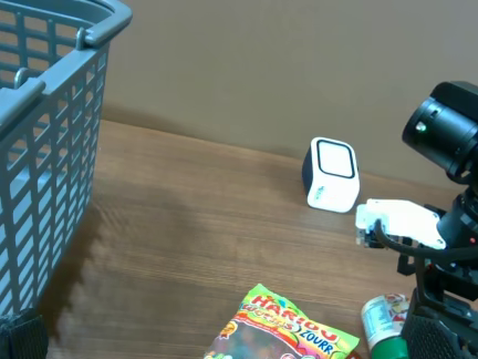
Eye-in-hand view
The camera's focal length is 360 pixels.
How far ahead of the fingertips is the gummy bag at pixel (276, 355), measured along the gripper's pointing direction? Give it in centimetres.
approx. 18.7 centimetres

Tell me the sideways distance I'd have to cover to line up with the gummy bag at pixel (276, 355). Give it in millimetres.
46 millimetres right

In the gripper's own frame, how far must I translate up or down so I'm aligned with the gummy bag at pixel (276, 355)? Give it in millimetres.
230 millimetres down

